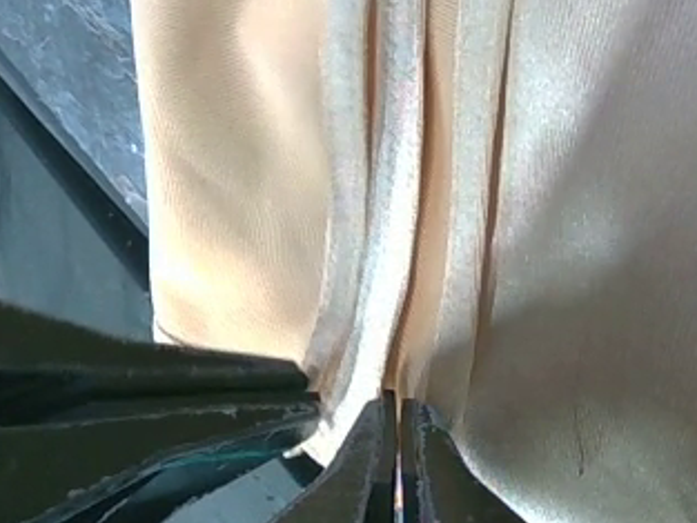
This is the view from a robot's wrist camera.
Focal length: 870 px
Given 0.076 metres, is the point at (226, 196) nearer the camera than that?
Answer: no
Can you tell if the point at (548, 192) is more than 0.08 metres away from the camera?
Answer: yes
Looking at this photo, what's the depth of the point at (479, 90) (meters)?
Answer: 0.11
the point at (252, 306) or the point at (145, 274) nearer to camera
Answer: point at (252, 306)
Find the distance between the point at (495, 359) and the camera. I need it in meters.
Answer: 0.12
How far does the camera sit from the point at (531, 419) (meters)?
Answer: 0.12
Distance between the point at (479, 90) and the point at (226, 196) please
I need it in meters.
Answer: 0.06
